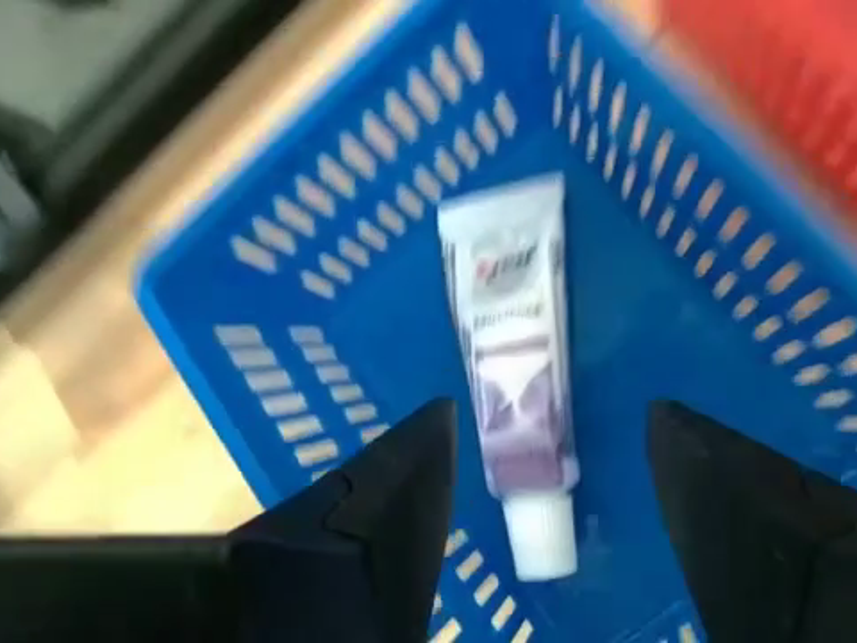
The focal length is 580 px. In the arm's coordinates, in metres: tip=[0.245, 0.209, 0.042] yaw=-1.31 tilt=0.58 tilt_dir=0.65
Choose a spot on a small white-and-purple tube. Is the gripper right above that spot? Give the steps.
Small white-and-purple tube: pixel (513, 374)
Going straight down, the gripper lands at: (575, 428)
Gap right in the picture ≈ -0.013 m
Gap up in the picture ≈ 0.013 m
Picture right, in the arm's axes = (cos(yaw), sin(yaw)) = (cos(-1.31), sin(-1.31)) = (0.258, -0.966)
Picture up, in the arm's axes = (-sin(yaw), cos(yaw)) = (0.966, 0.258)
Move = gap right * picture right + gap up * picture up = -0.013 * (0.258, -0.966) + 0.013 * (0.966, 0.258) = (0.009, 0.016) m
Goal = tip + move = (0.245, 0.209) + (0.009, 0.016) = (0.254, 0.225) m
Distance to move = sqrt(0.009^2 + 0.016^2) = 0.018 m
Lined up (within 0.02 m)? 0.018 < 0.02, so yes
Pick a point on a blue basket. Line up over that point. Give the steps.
Blue basket: pixel (766, 374)
Going straight down, the gripper lands at: (575, 428)
Gap right in the picture ≈ 0.046 m
Gap up in the picture ≈ 0.013 m
Picture right, in the arm's axes = (cos(yaw), sin(yaw)) = (cos(-1.31), sin(-1.31)) = (0.258, -0.966)
Picture up, in the arm's axes = (-sin(yaw), cos(yaw)) = (0.966, 0.258)
Move = gap right * picture right + gap up * picture up = 0.046 * (0.258, -0.966) + 0.013 * (0.966, 0.258) = (0.024, -0.041) m
Goal = tip + move = (0.245, 0.209) + (0.024, -0.041) = (0.269, 0.168) m
Distance to move = sqrt(0.024^2 + (-0.041)^2) = 0.048 m
Already lined up (within 0.02 m)? 0.048 >= 0.02, so no
